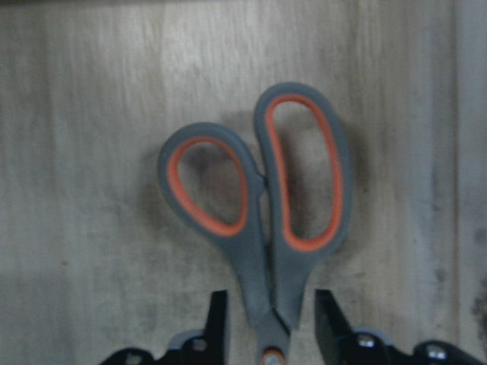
Say how the jaws should travel, in their own frame, to arrive at the scissors. (Unit: centimeters) Use signs: + is left and down and forward. Answer: 0.0, -1.5, -0.2
